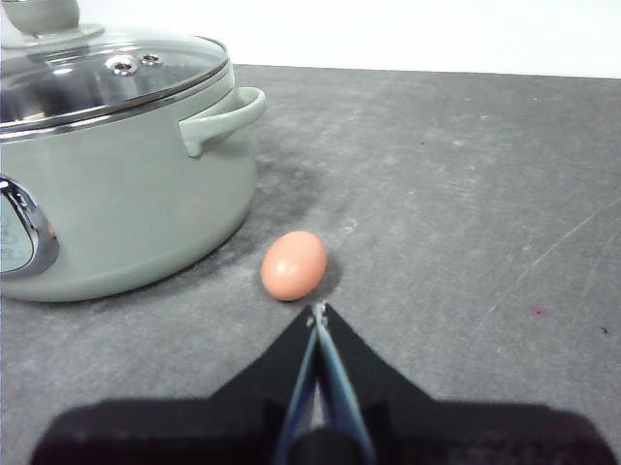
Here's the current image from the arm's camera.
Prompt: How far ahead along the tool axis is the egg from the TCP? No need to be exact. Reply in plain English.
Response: The approach depth from the fingertips to the egg is about 15cm.

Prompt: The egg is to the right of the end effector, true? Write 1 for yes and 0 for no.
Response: 0

